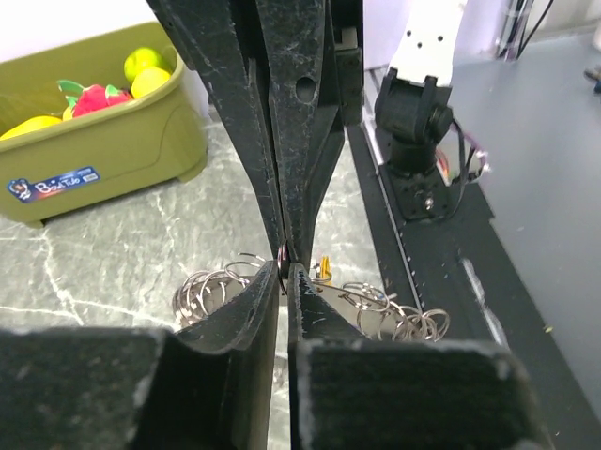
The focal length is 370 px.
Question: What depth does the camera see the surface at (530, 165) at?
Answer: I'd say 51.2 cm.

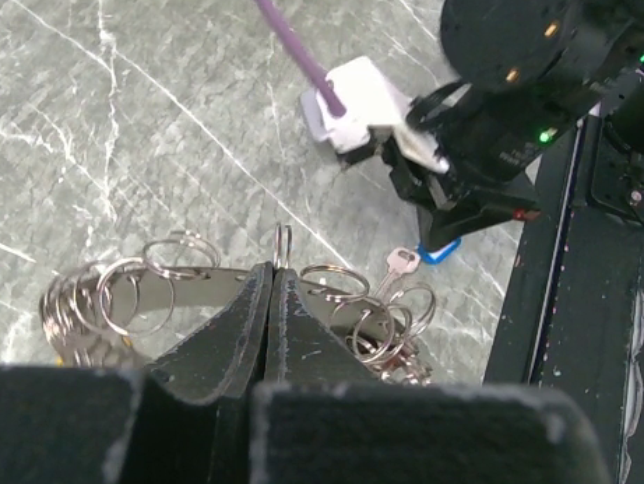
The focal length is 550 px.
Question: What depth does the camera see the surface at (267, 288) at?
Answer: I'd say 12.4 cm.

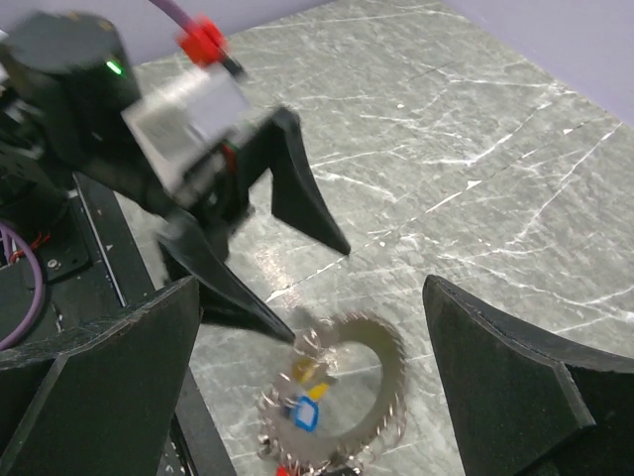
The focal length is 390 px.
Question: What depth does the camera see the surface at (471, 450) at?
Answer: I'd say 10.3 cm.

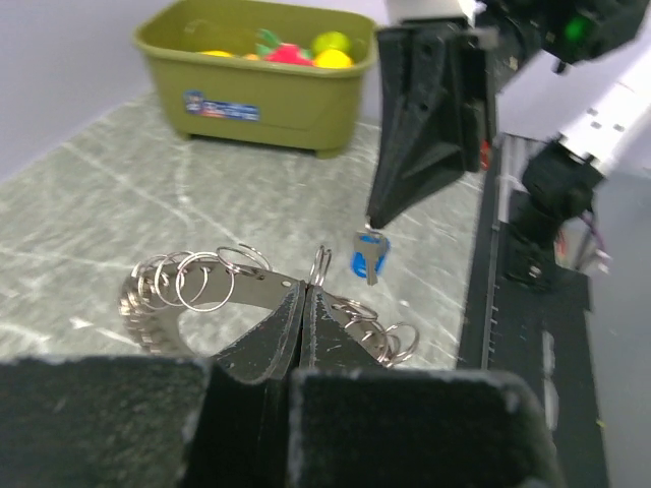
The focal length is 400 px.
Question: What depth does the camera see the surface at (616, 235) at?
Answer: I'd say 61.0 cm.

